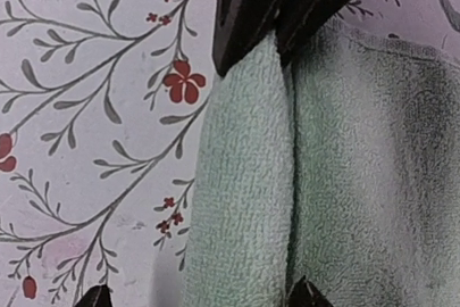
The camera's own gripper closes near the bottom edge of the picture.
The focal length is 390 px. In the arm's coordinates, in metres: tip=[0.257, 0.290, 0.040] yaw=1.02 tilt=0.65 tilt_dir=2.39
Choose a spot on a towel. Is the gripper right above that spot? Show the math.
Towel: at (377, 169)
Going straight down, the gripper lands at: (201, 302)
Error right in the image ≈ 0.064 m
Error up in the image ≈ 0.033 m
Image right, in the arm's axes = (cos(yaw), sin(yaw)) = (cos(1.02), sin(1.02)) = (0.523, 0.852)
Image up, in the arm's axes = (-sin(yaw), cos(yaw)) = (-0.852, 0.523)
Move = error right · image right + error up · image up = 0.064 · (0.523, 0.852) + 0.033 · (-0.852, 0.523) = (0.005, 0.072) m
New position = tip + move = (0.257, 0.290) + (0.005, 0.072) = (0.262, 0.362) m
Distance to move = √(0.005² + 0.072²) = 0.072 m
Lined up (within 0.02 m)? 0.072 ≥ 0.02, so no
